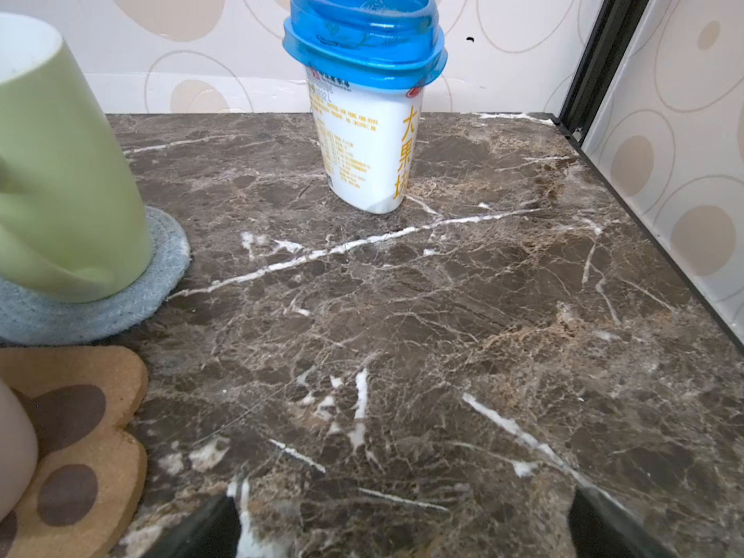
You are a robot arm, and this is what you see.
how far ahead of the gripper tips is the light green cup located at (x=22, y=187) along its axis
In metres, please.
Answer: 0.078 m forward.
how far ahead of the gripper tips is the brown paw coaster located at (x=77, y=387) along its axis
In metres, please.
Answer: 0.071 m forward.
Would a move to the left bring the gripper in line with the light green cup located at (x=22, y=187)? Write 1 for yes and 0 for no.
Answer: 1
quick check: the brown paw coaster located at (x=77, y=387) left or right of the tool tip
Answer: From what I can see, left.
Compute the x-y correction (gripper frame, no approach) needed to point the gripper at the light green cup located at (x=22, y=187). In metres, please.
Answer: Move the gripper 0.144 m left and 0.067 m up.
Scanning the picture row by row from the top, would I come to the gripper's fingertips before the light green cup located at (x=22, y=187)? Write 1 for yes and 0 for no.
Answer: 0.
